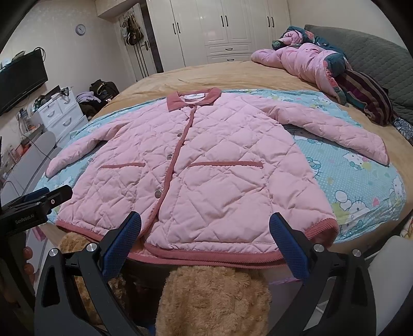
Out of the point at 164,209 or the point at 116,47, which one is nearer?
the point at 164,209

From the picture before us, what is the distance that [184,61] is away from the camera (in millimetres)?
2261

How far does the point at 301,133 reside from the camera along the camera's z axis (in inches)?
14.95

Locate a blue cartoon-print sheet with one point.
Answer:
(361, 181)

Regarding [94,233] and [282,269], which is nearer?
[282,269]

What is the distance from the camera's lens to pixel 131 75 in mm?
2819

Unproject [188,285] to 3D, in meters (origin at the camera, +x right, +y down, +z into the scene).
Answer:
(-0.020, 0.137, 0.150)

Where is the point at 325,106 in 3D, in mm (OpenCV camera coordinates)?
(516, -269, 490)

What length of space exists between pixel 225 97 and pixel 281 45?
3.978 ft

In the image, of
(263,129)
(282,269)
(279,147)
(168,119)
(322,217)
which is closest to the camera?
(322,217)

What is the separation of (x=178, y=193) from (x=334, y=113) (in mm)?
645

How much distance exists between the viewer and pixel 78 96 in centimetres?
133.3

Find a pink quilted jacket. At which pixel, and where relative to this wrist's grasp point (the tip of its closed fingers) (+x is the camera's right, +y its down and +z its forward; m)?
[211, 166], offset (0.012, -0.044, 0.169)

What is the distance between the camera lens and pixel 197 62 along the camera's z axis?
2.280 meters

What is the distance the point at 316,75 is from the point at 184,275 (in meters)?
0.997

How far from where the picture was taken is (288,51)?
877 mm

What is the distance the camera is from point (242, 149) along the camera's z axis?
1.057ft

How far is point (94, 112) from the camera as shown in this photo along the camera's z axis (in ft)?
4.738

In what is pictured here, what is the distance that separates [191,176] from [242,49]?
110.27 inches
